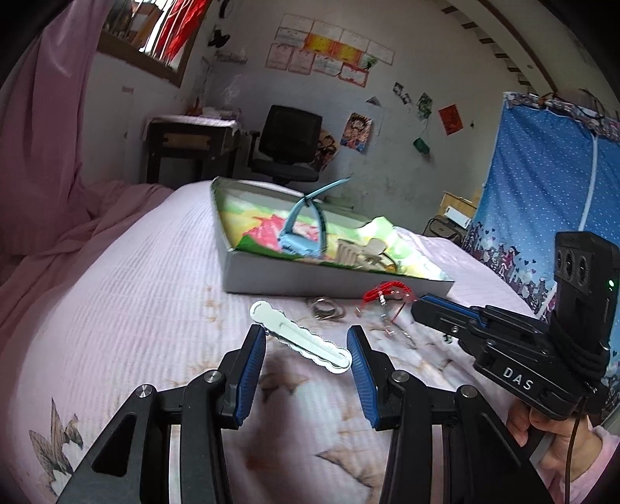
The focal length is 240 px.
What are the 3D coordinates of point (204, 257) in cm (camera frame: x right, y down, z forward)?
(-9.4, -1.2, 20.7)

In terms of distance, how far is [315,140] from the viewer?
1.743 meters

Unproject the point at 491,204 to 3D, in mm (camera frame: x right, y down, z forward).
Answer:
(1164, -415, 1123)

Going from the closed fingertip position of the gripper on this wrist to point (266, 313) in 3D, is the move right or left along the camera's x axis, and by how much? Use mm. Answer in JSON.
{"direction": "left", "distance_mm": 20}

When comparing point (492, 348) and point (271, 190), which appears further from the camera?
point (271, 190)

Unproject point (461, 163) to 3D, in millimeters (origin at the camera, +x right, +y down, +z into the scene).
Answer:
(1921, -1324, 2272)

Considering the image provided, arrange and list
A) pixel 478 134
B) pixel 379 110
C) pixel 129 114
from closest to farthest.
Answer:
pixel 129 114 → pixel 379 110 → pixel 478 134

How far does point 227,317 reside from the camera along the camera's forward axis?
0.493 feet

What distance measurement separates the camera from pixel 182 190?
1.446 ft

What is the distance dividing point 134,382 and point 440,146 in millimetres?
3000

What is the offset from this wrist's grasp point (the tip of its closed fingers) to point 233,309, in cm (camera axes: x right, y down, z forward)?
(-5.0, -0.7, 2.9)

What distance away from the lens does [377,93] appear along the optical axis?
1784mm

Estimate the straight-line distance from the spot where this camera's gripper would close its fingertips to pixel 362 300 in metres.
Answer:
0.125

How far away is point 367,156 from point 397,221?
85.3cm

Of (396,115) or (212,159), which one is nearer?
(212,159)

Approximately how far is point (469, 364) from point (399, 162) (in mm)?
2500

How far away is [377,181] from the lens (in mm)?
2292

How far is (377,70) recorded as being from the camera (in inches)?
64.65

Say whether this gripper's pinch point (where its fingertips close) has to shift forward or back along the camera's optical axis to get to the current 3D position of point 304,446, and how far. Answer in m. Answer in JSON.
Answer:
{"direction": "back", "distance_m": 0.041}

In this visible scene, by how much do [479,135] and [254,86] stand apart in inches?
107.79

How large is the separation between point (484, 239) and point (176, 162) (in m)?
1.931

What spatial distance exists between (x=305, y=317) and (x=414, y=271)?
29.1 centimetres

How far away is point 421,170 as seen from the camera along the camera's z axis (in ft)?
7.476

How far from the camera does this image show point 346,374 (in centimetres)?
13.3

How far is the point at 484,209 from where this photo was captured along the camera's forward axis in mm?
1186

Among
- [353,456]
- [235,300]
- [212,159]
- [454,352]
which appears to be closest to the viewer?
[353,456]

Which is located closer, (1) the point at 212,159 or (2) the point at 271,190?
(2) the point at 271,190
